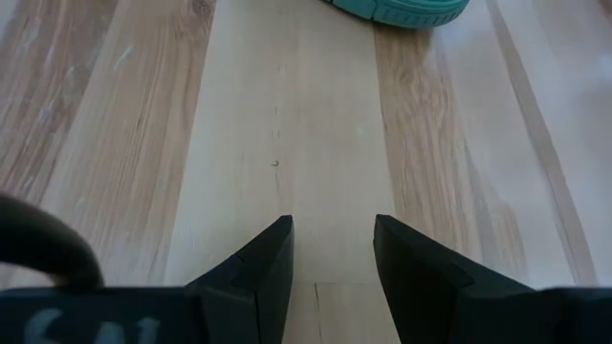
Guess how far point 458,97 is from the lens. [mm] 177
Give me the depth of point 548,242. [mm] 151
Estimate the camera's range to point 338,62. [mm] 170
I need the actual distance from point 475,175 to point 338,62, not the on-screen one. [mm] 94
what is distance of point 503,62 to the camera
[mm] 198
Next, the distance between point 350,197 and point 16,29. [mm] 163
